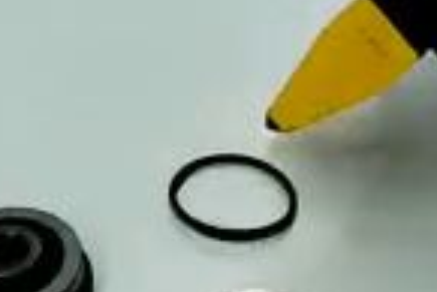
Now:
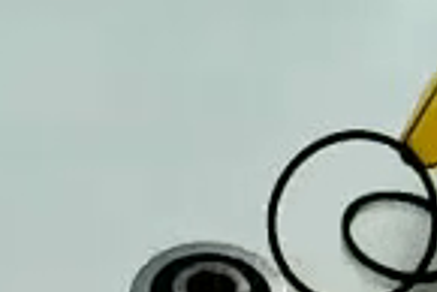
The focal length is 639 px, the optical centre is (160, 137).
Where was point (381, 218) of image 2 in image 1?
[211, 179]
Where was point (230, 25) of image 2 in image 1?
out of view
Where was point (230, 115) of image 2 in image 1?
[76, 87]
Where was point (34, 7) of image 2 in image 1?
out of view
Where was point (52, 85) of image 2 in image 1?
out of view
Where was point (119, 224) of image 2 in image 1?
out of view
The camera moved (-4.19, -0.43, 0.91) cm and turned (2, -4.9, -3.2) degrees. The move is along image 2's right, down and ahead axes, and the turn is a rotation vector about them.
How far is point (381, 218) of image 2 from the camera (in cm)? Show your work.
Same point in image 1: (211, 179)
Lens distortion: too large to triangulate
Estimated depth: about 21.6 cm
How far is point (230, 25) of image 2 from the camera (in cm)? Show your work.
Same point in image 1: out of view, so can't triangulate
Estimated depth: about 34.8 cm
